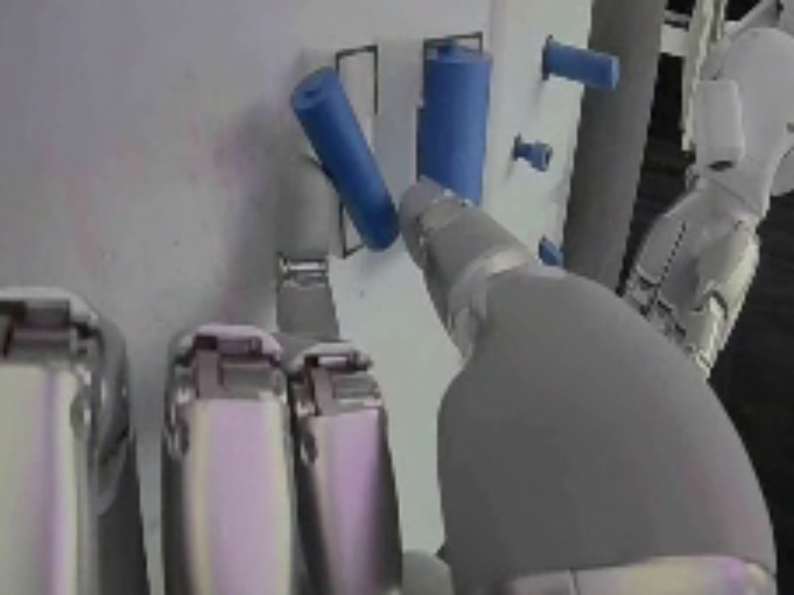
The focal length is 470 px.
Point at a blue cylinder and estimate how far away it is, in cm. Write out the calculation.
Position in the image: (452, 78)
Opposite edges: (422, 120), (485, 125)
Span in pixels = sqrt((485 - 422)^2 + (125 - 120)^2) = 63 px
Physical span ≈ 2.3 cm
Distance = focal length * physical span / span in pixels = 470 * 2.3 / 63 = 17.2 cm
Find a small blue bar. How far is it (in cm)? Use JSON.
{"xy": [568, 61], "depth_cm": 24.5}
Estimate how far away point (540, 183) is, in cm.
30.9
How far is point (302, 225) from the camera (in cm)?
15.7
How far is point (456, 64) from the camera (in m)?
0.156
